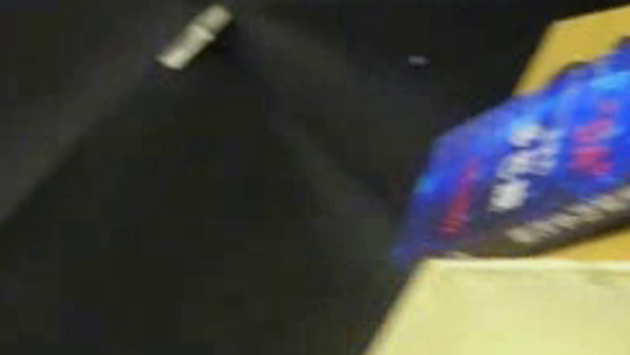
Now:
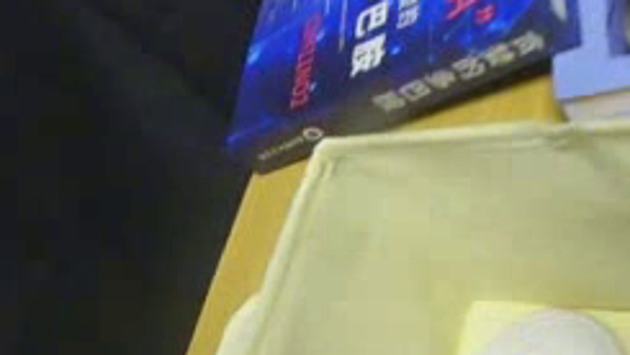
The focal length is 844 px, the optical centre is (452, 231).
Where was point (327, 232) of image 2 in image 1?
[423, 340]
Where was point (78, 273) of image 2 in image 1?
out of view
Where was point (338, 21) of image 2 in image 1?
[491, 164]
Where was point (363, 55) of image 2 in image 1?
[506, 195]
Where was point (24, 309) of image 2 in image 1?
out of view
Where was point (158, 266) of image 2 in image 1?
out of view
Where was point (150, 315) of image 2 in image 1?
out of view
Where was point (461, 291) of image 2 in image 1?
out of view
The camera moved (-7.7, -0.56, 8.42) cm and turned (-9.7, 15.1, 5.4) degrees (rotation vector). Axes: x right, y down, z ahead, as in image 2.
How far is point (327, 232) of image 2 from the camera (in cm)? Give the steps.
In image 1: (423, 340)
Lens distortion: too large to triangulate
Depth by eye ≈ 32.5 cm
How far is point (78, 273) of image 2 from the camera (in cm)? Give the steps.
In image 1: out of view, so can't triangulate
Depth by eye ≈ 76.8 cm
